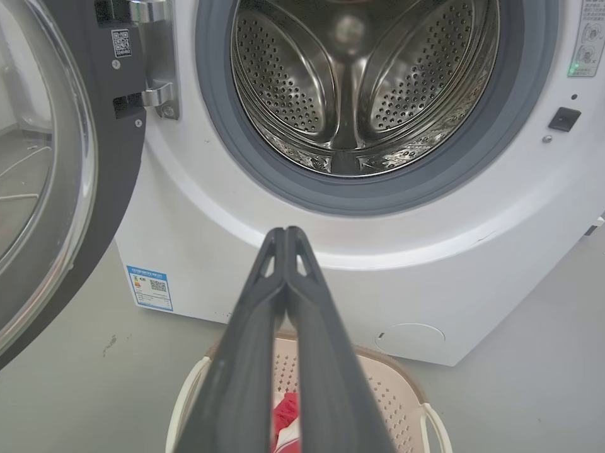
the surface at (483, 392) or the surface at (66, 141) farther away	The surface at (483, 392)
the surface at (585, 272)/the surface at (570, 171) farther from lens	The surface at (585, 272)
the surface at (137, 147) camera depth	30.1 cm
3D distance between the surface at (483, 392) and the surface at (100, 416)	65.0 cm
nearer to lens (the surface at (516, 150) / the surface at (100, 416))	The surface at (516, 150)
